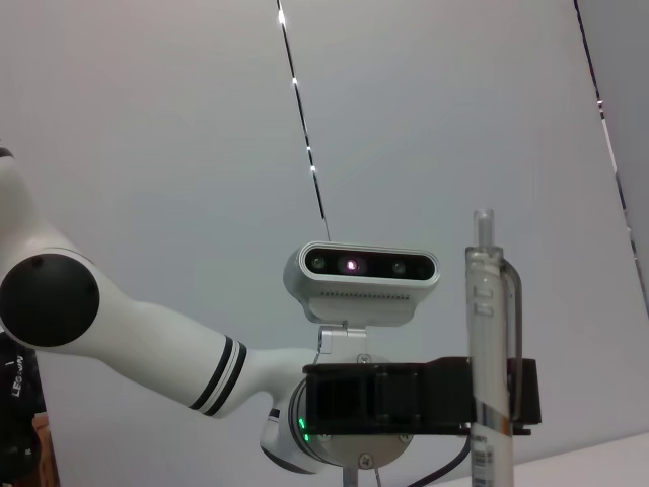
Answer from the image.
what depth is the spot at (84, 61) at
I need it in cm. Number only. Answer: 80.4
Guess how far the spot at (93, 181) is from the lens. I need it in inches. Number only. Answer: 31.4
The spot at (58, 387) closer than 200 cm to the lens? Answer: Yes
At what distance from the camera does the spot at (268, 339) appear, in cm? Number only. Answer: 79.9
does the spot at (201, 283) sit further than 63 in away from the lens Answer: No
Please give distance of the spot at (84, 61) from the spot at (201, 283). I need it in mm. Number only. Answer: 325
